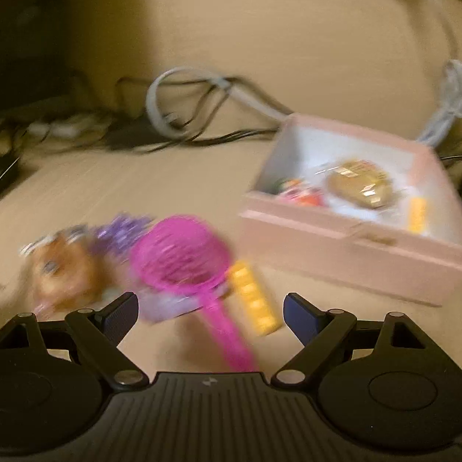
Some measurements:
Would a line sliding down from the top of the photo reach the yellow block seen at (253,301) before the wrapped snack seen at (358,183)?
No
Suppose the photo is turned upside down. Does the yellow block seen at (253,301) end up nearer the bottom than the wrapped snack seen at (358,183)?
No
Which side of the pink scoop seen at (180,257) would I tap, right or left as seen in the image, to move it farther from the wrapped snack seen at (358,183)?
Right
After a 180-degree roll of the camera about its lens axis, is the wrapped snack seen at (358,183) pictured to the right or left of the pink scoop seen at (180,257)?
Left
